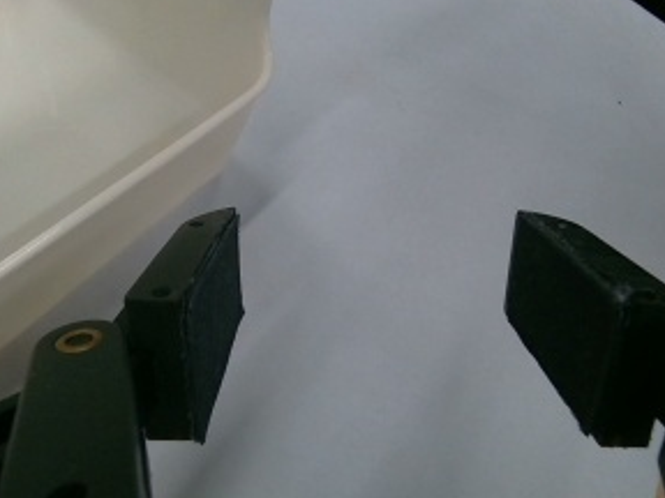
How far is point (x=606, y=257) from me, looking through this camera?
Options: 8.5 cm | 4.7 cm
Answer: 8.5 cm
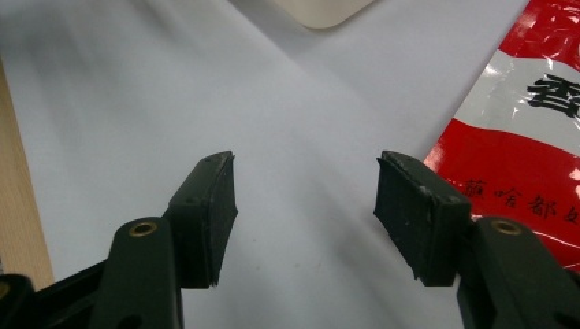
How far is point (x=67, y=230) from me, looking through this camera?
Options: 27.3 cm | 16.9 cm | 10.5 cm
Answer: 16.9 cm
